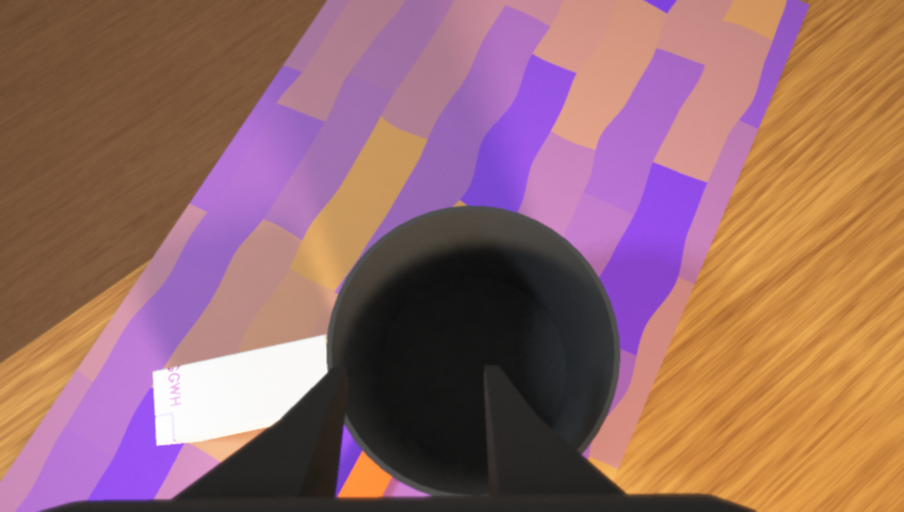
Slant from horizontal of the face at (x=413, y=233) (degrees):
90
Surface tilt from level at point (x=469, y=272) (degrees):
87
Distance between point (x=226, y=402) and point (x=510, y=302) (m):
0.15
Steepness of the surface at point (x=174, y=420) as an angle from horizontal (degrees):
0
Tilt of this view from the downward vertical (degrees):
16
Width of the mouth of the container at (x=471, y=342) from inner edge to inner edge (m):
0.10
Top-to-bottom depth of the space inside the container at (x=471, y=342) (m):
0.10
